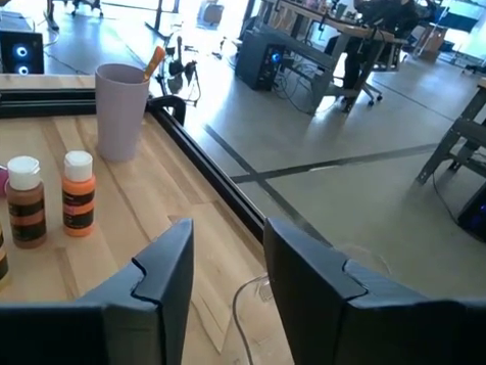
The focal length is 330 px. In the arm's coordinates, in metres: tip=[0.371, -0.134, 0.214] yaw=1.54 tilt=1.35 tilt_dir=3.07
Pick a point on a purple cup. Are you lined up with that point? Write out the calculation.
Purple cup: at (119, 110)
Spot straight below the gripper: below the picture
Gap right in the picture ≈ -0.110 m
Gap up in the picture ≈ 0.359 m
Picture right, in the arm's axes = (cos(yaw), sin(yaw)) = (cos(1.54), sin(1.54)) = (0.031, 1.000)
Picture up, in the arm's axes = (-sin(yaw), cos(yaw)) = (-1.000, 0.031)
Move = gap right × picture right + gap up × picture up = -0.110 × (0.031, 1.000) + 0.359 × (-1.000, 0.031) = (-0.362, -0.099) m
Target = tip + move = (0.371, -0.134) + (-0.362, -0.099) = (0.009, -0.233) m
Distance to move = √((-0.362)² + (-0.099)²) = 0.375 m
Lined up (within 0.02 m)? 0.375 ≥ 0.02, so no
